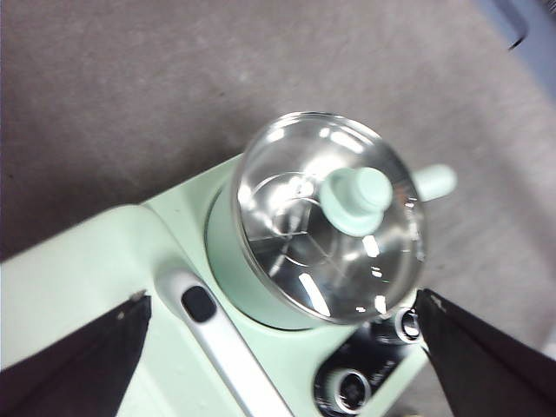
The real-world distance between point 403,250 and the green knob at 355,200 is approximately 8.7 cm.
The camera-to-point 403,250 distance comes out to 30.7 cm.
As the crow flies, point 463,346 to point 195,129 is 37.3 cm.
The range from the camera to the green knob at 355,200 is 24.5 cm.
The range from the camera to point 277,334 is 32.6 cm.
